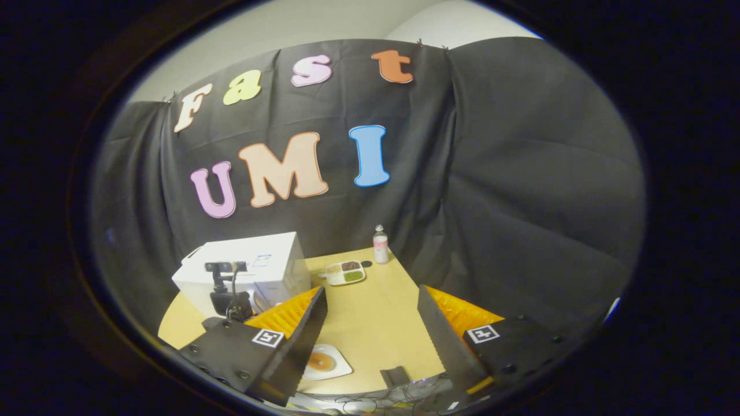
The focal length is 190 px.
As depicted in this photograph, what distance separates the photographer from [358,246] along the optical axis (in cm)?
89.9

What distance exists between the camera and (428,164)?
83.0 cm

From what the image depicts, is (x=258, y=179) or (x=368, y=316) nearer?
(x=368, y=316)

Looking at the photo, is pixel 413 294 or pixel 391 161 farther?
pixel 391 161

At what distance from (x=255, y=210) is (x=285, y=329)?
2.657 ft

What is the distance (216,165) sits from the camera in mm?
611

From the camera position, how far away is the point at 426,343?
352mm

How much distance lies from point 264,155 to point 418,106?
0.756 metres

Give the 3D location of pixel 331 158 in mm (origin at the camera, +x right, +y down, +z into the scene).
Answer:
(-167, -255, 739)

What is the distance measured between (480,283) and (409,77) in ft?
4.042

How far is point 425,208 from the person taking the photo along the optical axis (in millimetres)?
902

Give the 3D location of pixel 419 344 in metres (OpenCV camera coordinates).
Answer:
(0.127, 0.395, 0.356)

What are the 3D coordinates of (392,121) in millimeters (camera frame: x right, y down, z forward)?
(96, -464, 744)

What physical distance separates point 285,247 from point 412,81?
1.021 metres

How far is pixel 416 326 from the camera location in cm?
41.9

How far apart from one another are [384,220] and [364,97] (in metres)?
0.665

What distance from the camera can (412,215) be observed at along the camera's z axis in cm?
89.9

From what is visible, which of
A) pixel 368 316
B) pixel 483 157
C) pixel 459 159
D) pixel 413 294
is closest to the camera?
pixel 368 316

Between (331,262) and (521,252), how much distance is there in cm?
81.5

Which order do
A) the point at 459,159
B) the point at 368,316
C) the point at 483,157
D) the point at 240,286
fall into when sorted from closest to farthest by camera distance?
the point at 240,286, the point at 368,316, the point at 483,157, the point at 459,159

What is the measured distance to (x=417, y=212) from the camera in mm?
905

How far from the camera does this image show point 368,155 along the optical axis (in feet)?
2.514
